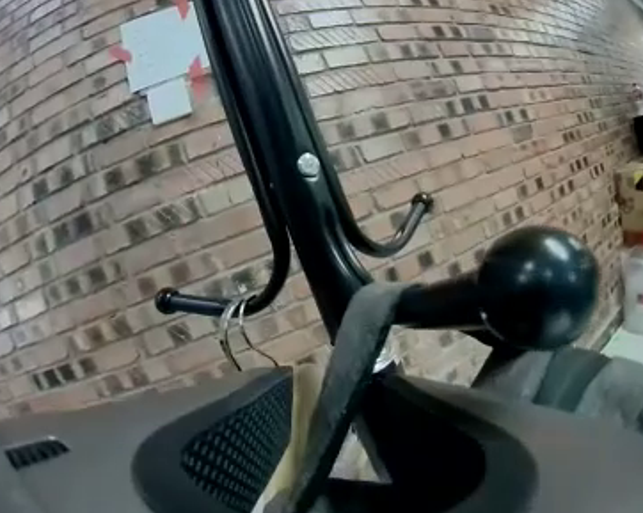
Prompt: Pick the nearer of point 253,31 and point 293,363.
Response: point 253,31

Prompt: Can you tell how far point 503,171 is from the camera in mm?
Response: 655

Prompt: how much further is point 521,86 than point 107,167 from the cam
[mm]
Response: 182

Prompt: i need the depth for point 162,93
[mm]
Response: 472

